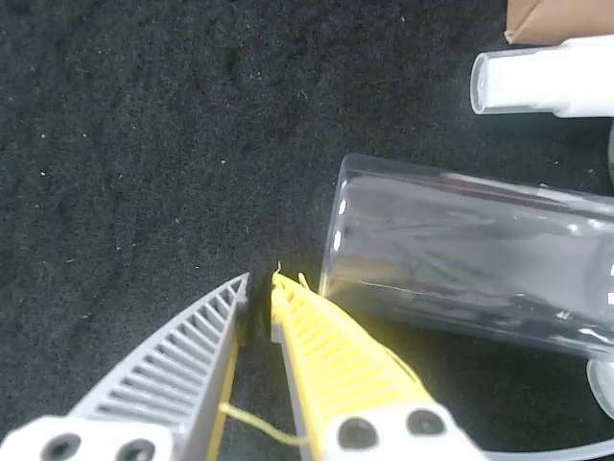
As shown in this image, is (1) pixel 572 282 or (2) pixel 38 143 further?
(2) pixel 38 143

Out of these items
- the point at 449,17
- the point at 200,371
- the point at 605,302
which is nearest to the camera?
the point at 200,371

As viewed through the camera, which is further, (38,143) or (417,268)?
(38,143)

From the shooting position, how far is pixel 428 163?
142mm

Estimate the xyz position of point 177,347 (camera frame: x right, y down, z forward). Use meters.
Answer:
(-0.027, 0.028, 0.099)

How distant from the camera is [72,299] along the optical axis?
146mm

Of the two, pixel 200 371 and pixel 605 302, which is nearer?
pixel 200 371

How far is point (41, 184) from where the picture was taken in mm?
152

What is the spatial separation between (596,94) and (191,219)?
12.6 centimetres

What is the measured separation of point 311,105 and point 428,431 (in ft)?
0.349

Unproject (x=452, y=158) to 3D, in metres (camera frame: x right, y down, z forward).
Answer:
(0.051, -0.021, 0.142)

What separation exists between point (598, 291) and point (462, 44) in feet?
0.285

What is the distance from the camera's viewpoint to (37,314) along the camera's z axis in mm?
147

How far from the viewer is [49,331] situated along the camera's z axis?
14.5 centimetres

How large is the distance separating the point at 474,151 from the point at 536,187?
0.071 ft

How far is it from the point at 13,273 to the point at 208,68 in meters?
0.096

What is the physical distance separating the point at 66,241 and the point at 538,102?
0.156 m

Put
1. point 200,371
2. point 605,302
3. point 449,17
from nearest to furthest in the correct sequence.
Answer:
point 200,371, point 605,302, point 449,17

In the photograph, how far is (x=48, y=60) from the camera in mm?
158

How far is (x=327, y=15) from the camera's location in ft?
0.497

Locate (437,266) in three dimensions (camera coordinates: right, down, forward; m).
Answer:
(0.040, 0.012, 0.122)

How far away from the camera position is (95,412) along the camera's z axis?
3.11 inches

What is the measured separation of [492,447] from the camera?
0.433ft
